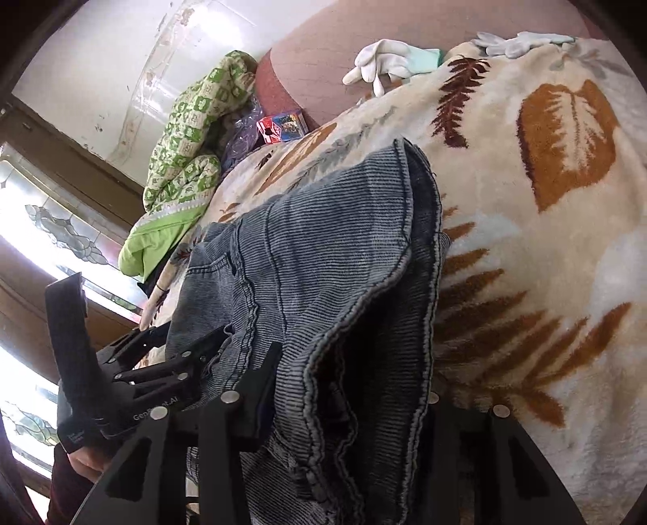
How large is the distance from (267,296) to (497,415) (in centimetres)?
11.9

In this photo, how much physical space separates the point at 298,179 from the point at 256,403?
0.269 m

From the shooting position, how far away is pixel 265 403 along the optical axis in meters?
0.078

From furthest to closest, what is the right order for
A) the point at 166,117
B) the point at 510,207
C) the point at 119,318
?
the point at 119,318 → the point at 166,117 → the point at 510,207

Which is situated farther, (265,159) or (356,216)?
(265,159)

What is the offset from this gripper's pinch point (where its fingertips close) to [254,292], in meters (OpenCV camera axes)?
(-0.042, -0.032, 0.007)

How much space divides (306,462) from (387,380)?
37mm

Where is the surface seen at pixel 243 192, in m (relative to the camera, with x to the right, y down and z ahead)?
(-0.148, -0.162, 0.399)

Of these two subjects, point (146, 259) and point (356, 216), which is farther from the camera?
point (146, 259)

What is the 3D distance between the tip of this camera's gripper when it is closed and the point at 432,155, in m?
0.155

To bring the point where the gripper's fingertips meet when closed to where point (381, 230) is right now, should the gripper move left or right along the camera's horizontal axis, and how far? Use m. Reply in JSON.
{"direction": "right", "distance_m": 0.019}

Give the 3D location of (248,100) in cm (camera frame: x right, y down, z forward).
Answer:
(-18.8, -43.7, 44.7)

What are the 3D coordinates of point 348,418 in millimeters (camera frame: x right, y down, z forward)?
(7, 45, 75)

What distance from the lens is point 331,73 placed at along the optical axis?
30.5cm

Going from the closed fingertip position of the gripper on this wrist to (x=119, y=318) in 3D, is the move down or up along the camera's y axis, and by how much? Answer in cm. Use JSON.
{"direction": "down", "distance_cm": 10.3}

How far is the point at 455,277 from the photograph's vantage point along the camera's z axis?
0.365 feet

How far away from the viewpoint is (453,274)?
0.370 feet

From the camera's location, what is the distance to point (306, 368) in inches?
2.72

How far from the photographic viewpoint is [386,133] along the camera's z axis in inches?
7.98

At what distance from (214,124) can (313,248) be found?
610 millimetres

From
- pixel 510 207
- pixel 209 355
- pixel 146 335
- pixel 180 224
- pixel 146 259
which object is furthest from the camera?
pixel 146 259

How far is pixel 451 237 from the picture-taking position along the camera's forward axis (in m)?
0.122

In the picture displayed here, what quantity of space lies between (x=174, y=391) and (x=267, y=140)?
49.8 cm

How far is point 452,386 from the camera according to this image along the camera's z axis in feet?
0.291

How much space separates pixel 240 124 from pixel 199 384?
0.577 meters

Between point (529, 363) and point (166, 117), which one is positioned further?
point (166, 117)

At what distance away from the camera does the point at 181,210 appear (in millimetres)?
474
